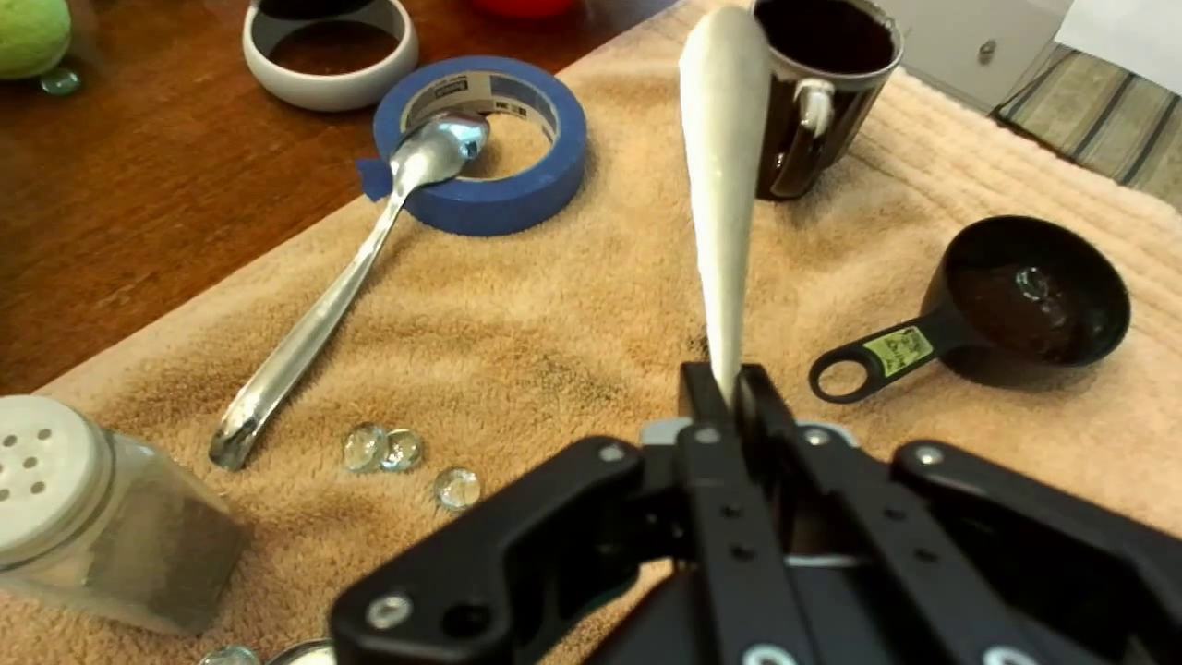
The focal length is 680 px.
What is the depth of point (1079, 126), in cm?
101.7
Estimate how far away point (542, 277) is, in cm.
33.4
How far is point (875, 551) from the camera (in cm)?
8.9
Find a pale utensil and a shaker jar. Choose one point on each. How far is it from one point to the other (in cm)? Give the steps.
Pale utensil: pixel (725, 156), depth ≈ 17.4 cm
Shaker jar: pixel (156, 545), depth ≈ 19.6 cm
Offset in the image plane ≈ 19.2 cm
Depth offset = 19.6 - 17.4 = 2.2 cm
Distance = √(offset in the image plane² + depth offset²) = √(19.2² + 2.2²) = 19.3 cm
